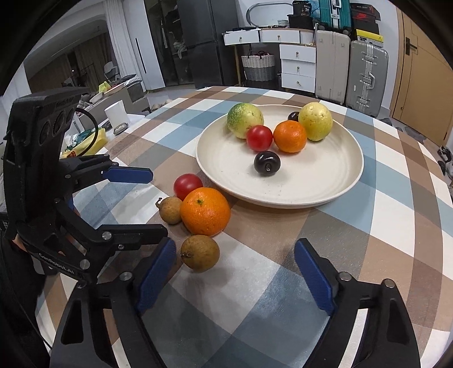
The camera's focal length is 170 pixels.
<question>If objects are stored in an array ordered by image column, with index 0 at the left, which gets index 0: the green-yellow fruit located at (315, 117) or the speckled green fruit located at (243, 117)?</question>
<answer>the speckled green fruit</answer>
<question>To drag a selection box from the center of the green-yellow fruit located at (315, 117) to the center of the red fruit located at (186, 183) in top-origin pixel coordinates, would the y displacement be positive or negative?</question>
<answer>positive</answer>
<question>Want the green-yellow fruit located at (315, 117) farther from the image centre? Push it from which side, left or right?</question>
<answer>left</answer>
